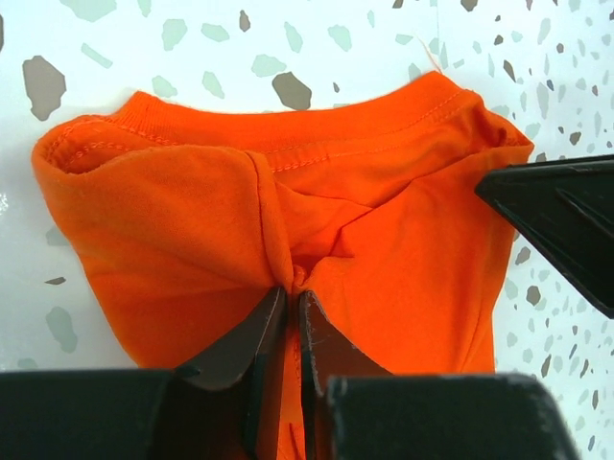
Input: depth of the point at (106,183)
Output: I'd say 5 inches.
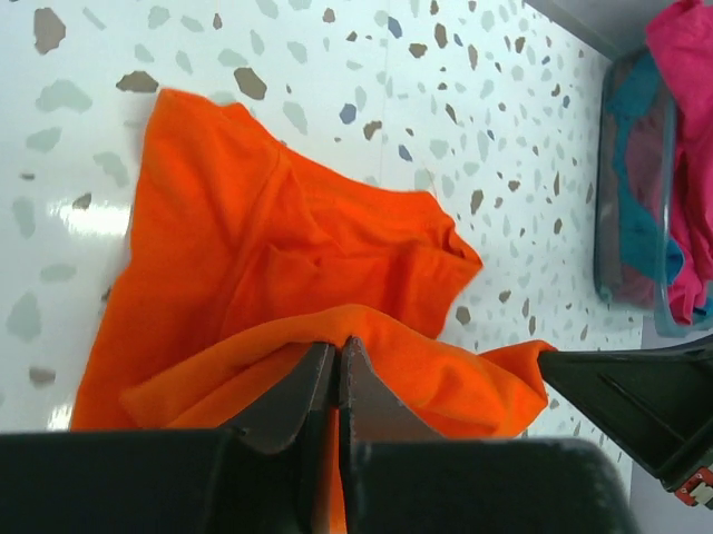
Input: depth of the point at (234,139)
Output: I'd say 9 inches.
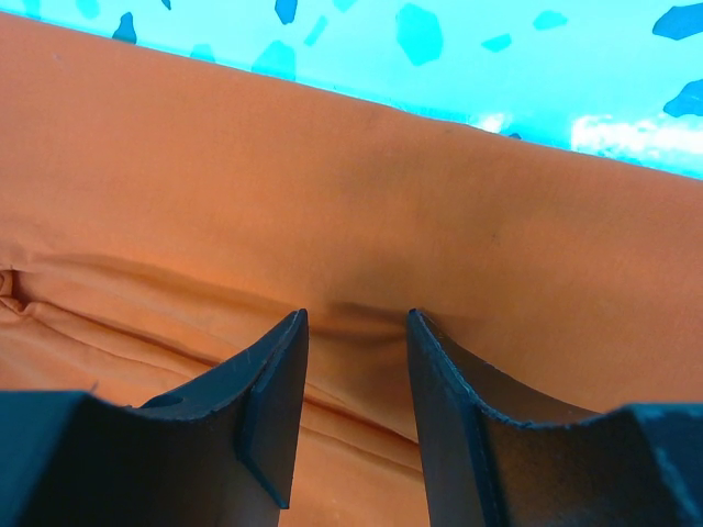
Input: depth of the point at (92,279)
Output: I'd say 8 inches.
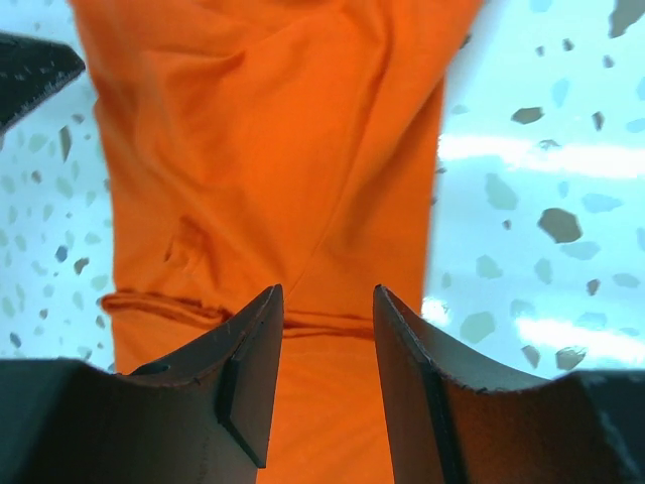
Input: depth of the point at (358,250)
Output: I'd say 9 inches.
